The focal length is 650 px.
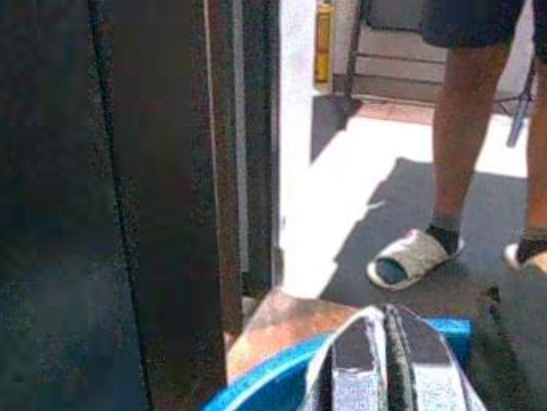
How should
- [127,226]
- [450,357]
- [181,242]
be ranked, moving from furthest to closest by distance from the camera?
[181,242]
[127,226]
[450,357]

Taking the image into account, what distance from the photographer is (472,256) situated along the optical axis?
1.401 metres

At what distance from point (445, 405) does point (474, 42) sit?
44.47 inches

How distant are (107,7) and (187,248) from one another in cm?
14.6

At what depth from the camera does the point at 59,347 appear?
10.04 inches

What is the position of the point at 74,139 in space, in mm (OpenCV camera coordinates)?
(-74, -24, 247)

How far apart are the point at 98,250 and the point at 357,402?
21.0cm

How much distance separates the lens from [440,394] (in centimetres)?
8.0

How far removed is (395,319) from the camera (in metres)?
0.100

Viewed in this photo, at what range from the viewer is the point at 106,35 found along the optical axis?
0.259m

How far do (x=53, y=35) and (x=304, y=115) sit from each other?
1078 mm

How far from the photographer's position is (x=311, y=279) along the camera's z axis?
130.7cm

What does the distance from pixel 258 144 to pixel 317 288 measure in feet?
1.084

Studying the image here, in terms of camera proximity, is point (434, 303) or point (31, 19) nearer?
point (31, 19)

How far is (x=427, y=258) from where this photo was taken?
1.311 metres

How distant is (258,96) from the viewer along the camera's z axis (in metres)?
1.083

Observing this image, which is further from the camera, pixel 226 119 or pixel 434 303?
pixel 434 303

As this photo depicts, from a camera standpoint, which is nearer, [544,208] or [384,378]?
[384,378]

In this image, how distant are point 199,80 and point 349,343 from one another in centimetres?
27.2

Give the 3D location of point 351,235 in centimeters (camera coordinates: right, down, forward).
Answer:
(17.4, 7.0, 146.2)

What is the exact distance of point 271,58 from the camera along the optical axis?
3.525 ft

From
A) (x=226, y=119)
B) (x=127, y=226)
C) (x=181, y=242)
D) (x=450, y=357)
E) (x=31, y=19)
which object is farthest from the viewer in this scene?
(x=226, y=119)

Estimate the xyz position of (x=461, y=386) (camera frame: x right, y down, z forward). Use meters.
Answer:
(0.024, 0.023, 0.082)
